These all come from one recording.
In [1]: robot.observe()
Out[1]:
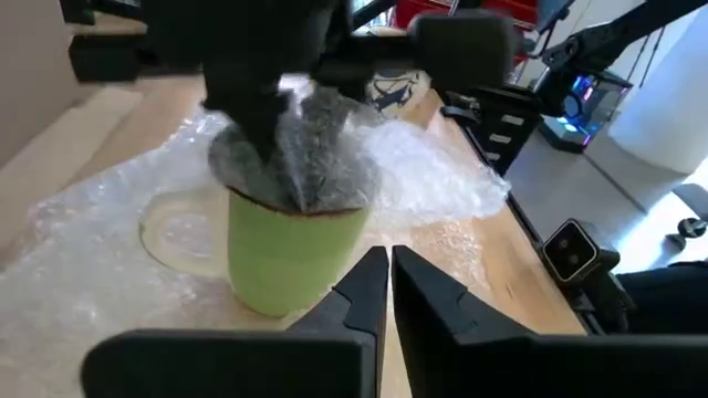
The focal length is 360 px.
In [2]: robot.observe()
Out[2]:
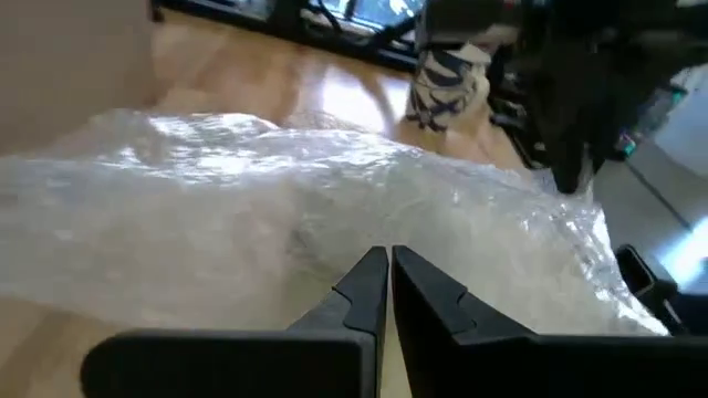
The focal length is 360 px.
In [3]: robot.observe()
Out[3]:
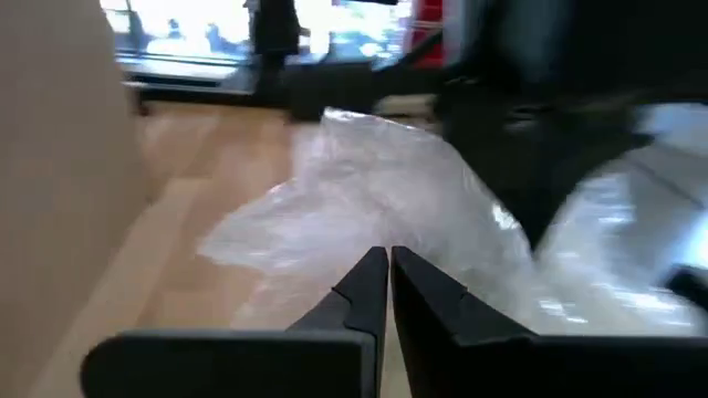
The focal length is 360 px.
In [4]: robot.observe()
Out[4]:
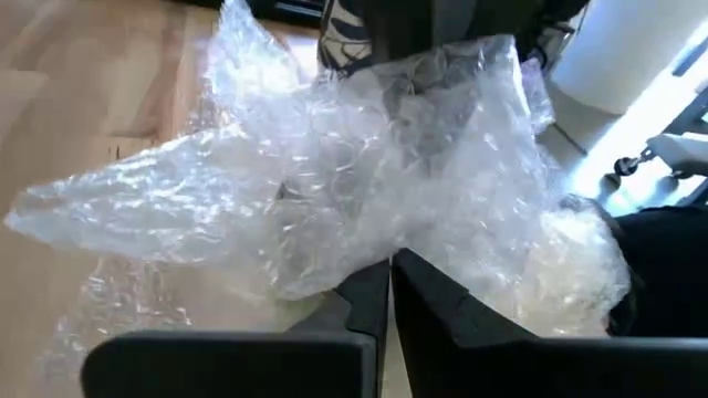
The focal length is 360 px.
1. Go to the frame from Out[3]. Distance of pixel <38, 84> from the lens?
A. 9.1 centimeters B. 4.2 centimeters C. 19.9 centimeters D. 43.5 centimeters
C.
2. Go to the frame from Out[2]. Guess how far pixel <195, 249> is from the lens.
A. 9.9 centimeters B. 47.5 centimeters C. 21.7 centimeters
C.
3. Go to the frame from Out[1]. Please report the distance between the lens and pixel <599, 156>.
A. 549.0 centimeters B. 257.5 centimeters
B.
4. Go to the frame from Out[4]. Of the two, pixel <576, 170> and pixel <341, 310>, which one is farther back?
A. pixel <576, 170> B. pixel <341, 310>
A.
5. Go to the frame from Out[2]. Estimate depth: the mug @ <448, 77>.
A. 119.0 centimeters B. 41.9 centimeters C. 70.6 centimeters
B.
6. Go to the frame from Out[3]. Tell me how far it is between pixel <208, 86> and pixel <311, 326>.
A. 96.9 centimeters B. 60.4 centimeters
B.
